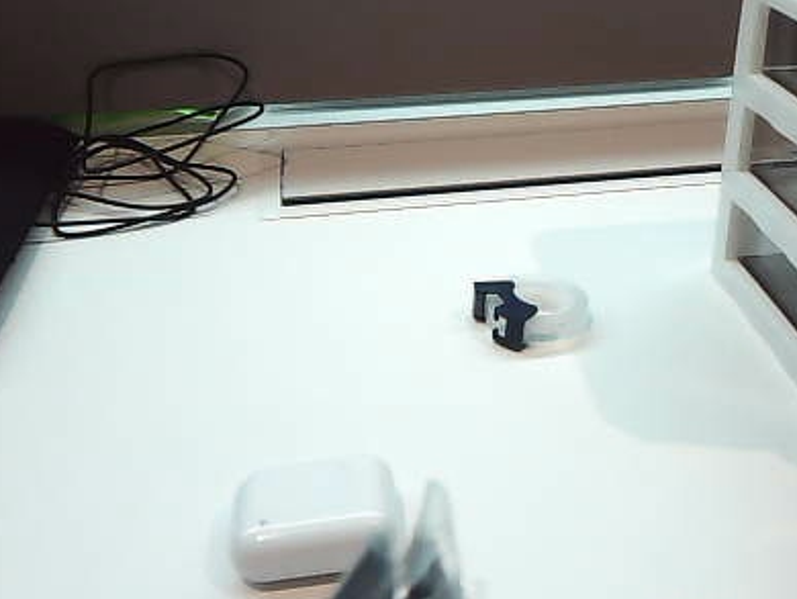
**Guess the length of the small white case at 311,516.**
Approx. 5.5 centimeters.

